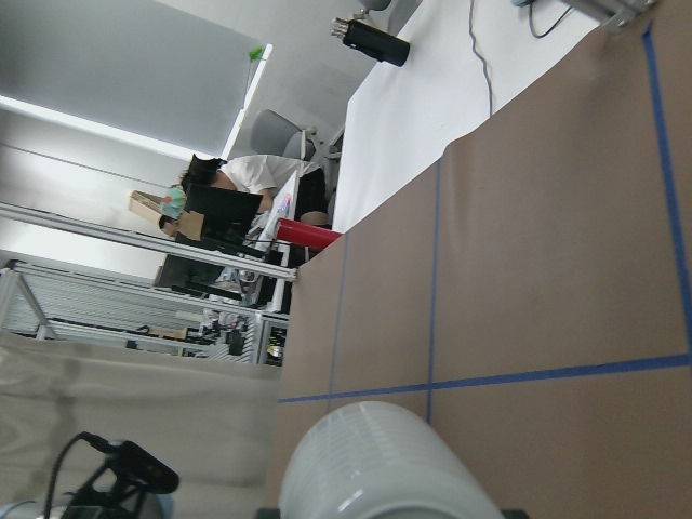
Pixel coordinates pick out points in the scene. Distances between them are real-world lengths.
The distance separating pixel (363, 185) and pixel (229, 389) is roughly 1024 millimetres.
Of pixel (441, 409) and pixel (363, 185), the shallower in depth is pixel (441, 409).
In camera coordinates, pixel (574, 270) has a depth of 554 millimetres.
Out of pixel (469, 308) and pixel (231, 265), closest to the camera is pixel (469, 308).
Pixel (229, 389) sits 1984 millimetres from the camera.
As far as I can tell, pixel (377, 343) is 958 millimetres from the camera.
